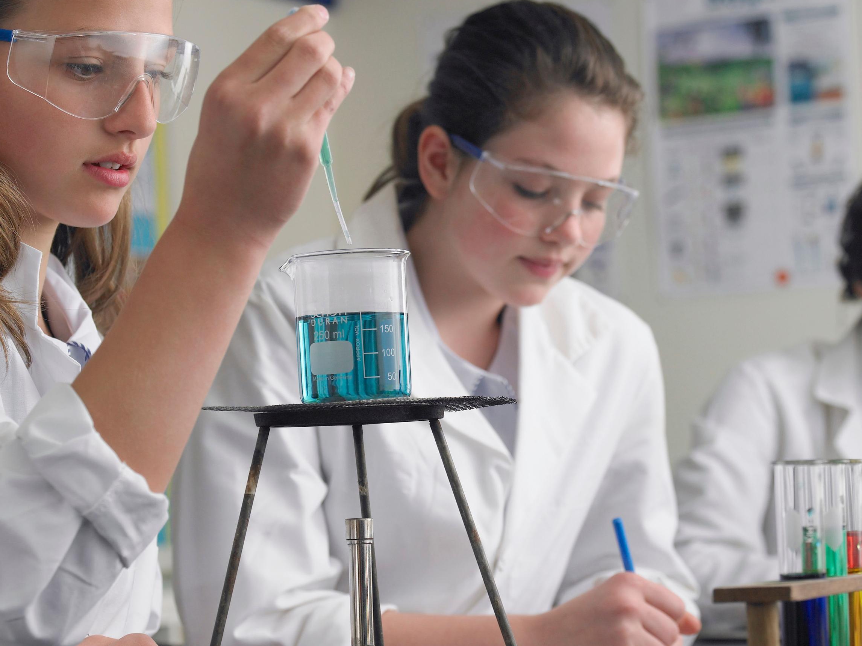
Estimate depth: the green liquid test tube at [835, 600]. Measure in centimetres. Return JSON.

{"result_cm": 116.2}

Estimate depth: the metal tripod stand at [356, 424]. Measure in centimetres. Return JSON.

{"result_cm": 121.9}

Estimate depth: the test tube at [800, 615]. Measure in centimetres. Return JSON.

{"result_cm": 113.7}

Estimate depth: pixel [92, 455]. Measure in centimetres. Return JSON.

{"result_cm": 112.2}

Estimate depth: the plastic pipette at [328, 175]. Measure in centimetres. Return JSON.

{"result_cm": 137.1}

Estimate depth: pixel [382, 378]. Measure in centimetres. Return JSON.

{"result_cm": 122.0}

